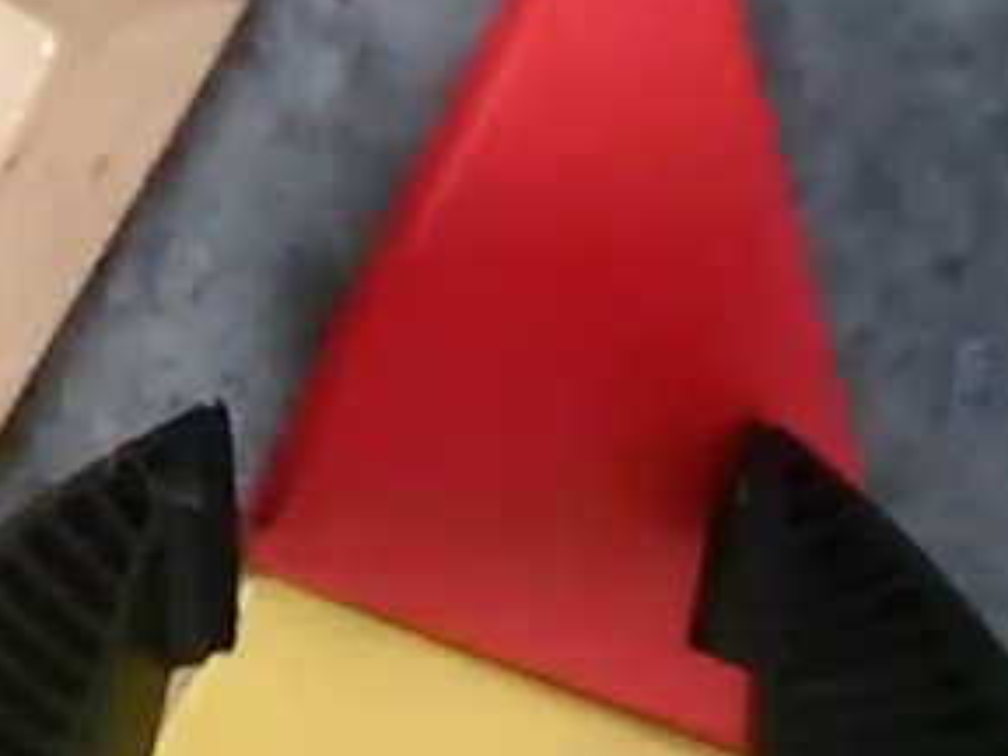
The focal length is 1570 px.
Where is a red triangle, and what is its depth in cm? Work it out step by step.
Location: (579, 313)
Opposite edges: (431, 147), (821, 320)
Apparent size = sqrt((821 - 431)**2 + (320 - 147)**2) = 427 px
Real size ~ 3.3 cm
Distance = focal length * real size / apparent size = 1570 * 3.3 / 427 = 12.1 cm
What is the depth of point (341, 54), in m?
0.114
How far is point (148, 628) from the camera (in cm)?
11.0
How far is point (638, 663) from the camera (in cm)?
13.1
